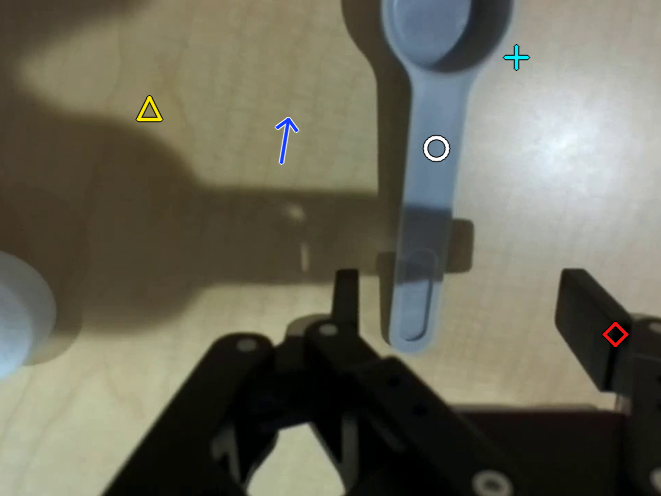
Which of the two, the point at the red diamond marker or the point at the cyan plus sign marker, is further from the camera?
the point at the cyan plus sign marker
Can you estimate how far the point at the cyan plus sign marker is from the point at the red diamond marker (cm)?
10.2cm
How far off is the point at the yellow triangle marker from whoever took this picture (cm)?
17.1cm
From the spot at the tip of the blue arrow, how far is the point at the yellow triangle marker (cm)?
4.5cm
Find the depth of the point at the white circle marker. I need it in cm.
16.8cm
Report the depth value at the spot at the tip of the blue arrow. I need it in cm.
17.5cm
